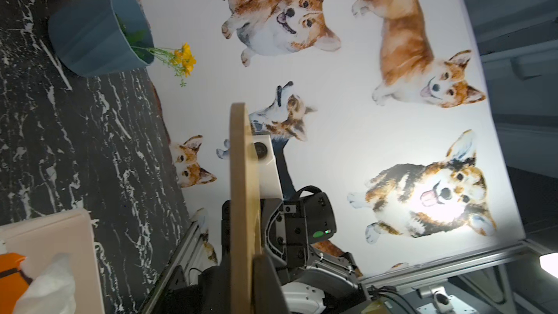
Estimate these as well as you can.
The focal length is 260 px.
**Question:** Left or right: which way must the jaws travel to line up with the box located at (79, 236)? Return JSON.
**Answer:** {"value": "left"}

